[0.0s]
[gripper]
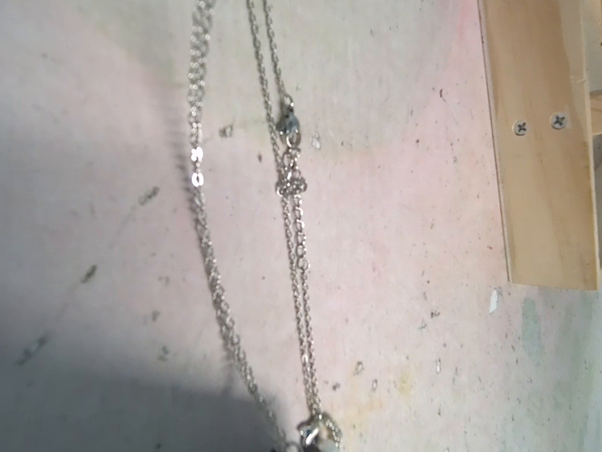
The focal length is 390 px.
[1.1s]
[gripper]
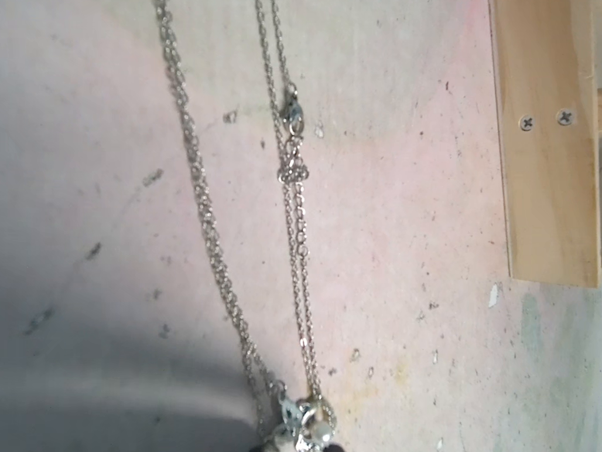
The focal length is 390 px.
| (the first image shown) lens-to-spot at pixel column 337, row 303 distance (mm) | 115 |
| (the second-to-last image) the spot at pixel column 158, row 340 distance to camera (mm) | 77 |
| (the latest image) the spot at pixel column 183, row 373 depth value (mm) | 83 |
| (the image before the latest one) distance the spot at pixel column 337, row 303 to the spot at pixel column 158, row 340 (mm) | 54 |
